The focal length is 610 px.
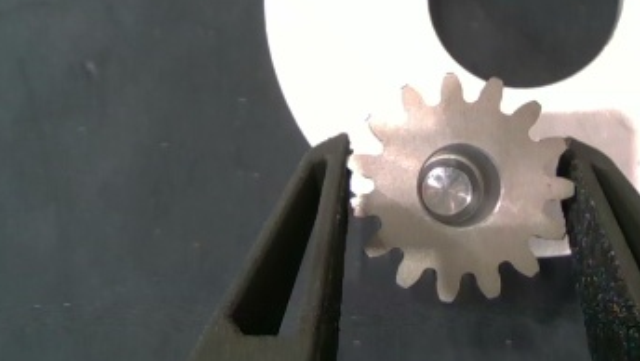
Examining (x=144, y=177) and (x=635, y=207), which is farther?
(x=144, y=177)

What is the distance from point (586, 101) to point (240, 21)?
0.10 meters

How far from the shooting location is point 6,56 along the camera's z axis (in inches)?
7.54

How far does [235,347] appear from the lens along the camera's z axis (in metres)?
0.08

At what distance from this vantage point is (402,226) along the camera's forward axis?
106 millimetres

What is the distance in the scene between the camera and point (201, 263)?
0.593 ft

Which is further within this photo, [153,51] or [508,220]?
[153,51]

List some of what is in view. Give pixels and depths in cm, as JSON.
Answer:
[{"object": "disc", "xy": [367, 28], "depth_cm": 15.9}, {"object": "gear", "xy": [460, 196], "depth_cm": 10.9}]

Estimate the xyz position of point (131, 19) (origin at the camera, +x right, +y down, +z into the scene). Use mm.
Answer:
(-54, -46, 182)

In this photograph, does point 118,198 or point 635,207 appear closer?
point 635,207

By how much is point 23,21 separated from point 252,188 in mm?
85

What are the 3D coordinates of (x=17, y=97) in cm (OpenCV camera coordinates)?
(-8.8, -2.5, 19.1)

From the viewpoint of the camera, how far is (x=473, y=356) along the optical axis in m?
0.17

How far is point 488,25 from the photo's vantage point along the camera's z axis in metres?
0.16

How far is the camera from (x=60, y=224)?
19.0cm

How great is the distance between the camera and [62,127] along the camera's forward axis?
188 mm

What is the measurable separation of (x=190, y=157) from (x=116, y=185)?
24mm

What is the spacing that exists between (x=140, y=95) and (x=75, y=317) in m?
0.07
